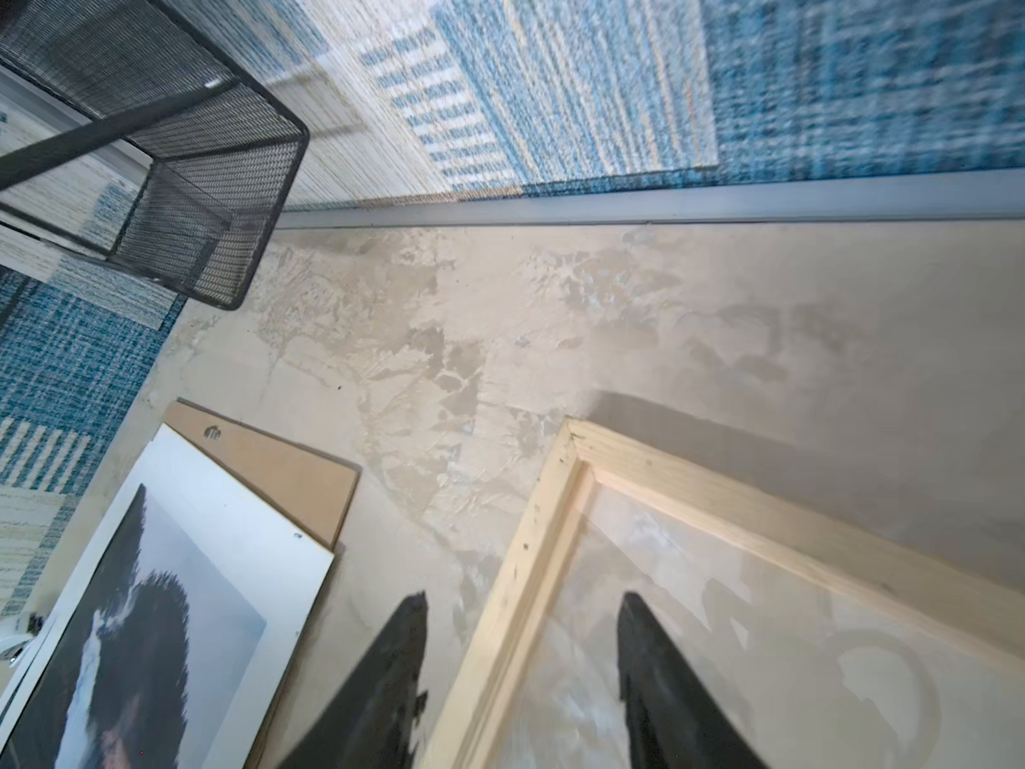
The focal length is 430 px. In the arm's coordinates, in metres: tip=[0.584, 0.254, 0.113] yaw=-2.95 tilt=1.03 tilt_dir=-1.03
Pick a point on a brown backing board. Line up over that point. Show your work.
Brown backing board: at (1000, 636)
Where the gripper would land: (635, 620)
Offset right in the image: about 0.104 m
Offset up in the image: about -0.004 m
Image right, in the arm's axes = (cos(yaw), sin(yaw)) = (cos(-2.95), sin(-2.95)) = (-0.982, -0.190)
Image up, in the arm's axes = (-sin(yaw), cos(yaw)) = (0.190, -0.982)
Move = offset right * image right + offset up * image up = 0.104 * (-0.982, -0.190) + (-0.004) * (0.190, -0.982) = (-0.103, -0.016) m
Goal = tip + move = (0.584, 0.254) + (-0.103, -0.016) = (0.481, 0.238) m
Distance to move = sqrt((-0.103)^2 + (-0.016)^2) = 0.104 m
Lined up already (within 0.02 m)? 0.104 >= 0.02, so no
